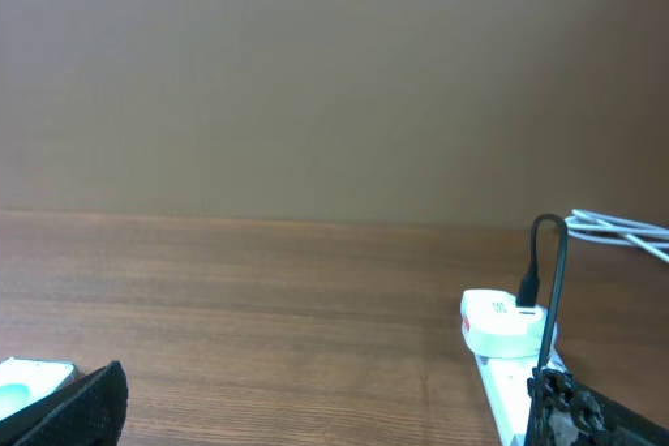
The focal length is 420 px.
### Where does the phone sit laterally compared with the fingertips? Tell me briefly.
I'd say 0.249 m to the left.

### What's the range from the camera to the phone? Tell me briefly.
The depth is 0.334 m.

